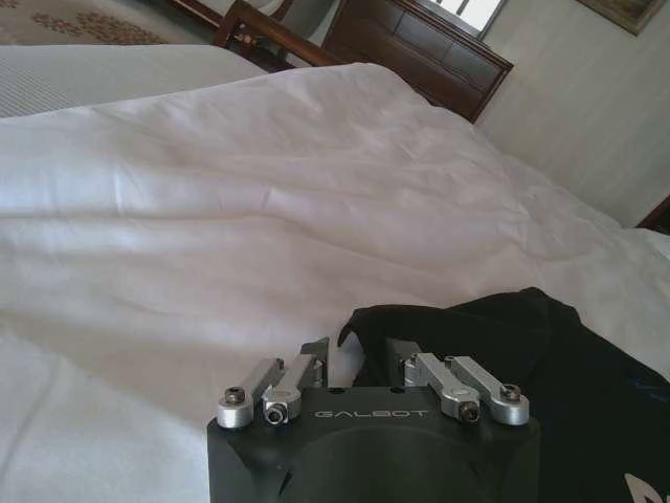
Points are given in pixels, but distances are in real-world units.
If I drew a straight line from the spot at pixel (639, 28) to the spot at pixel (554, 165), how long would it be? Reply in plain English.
~0.97 meters
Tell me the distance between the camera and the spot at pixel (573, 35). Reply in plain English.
2.80 meters from the camera.
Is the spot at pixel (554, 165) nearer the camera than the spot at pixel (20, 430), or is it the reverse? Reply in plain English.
The spot at pixel (20, 430) is closer to the camera.
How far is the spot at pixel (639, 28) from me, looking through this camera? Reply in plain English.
2.69 meters, roughly.
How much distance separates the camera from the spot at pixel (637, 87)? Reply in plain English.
That's 2.84 meters.
